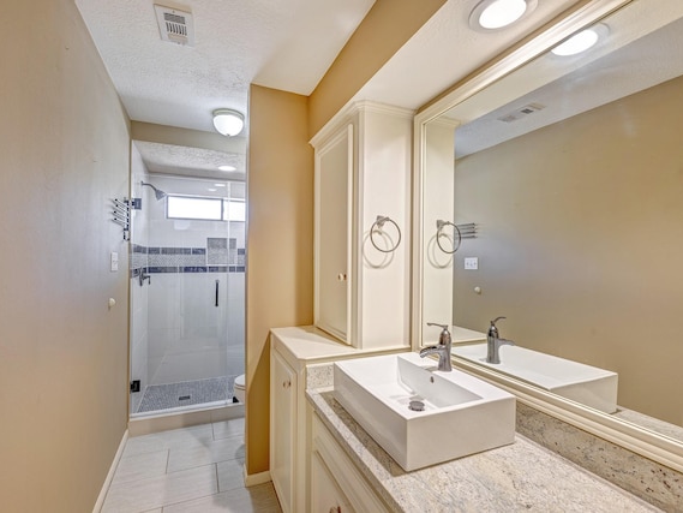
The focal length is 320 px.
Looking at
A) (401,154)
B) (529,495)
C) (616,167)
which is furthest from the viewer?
(401,154)

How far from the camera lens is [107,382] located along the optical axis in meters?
1.98

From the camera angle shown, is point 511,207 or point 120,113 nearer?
point 511,207

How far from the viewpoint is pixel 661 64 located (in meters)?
0.86

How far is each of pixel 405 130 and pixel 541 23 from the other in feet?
2.40

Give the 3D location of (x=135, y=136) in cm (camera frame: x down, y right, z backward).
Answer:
(-100, -172, -259)

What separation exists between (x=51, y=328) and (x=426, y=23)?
1.77 m

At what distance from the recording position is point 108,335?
6.55ft

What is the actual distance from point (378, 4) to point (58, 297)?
1812 mm

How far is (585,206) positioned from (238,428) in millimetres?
2836

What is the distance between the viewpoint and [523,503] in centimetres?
76

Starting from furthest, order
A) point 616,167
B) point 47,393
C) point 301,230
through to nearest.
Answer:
1. point 301,230
2. point 47,393
3. point 616,167

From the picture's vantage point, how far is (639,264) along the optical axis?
0.91 meters

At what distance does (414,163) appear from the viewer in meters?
1.70

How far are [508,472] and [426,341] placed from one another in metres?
0.80

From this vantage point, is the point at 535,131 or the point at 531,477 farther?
the point at 535,131

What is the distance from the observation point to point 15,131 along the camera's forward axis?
948 millimetres

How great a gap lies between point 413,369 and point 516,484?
56 cm

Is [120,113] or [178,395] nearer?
[120,113]

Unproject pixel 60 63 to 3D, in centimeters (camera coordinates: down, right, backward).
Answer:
(-79, -115, -126)

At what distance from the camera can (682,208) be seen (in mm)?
824

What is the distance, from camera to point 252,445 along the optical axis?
204 centimetres

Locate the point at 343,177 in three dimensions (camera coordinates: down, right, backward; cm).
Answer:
(-45, 1, -180)
